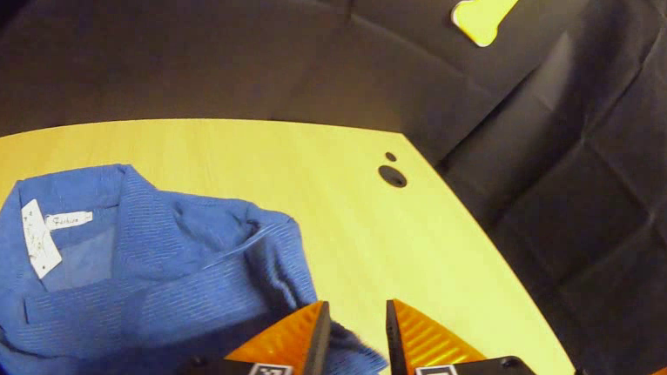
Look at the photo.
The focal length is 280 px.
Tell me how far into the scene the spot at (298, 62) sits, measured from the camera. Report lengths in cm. 34.2
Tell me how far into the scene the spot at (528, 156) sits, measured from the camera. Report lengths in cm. 59.5
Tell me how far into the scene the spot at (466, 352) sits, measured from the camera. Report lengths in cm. 7.9
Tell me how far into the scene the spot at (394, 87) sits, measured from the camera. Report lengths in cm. 43.2
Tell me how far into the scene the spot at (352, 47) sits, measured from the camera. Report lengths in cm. 35.1
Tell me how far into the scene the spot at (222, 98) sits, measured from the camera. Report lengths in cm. 34.0
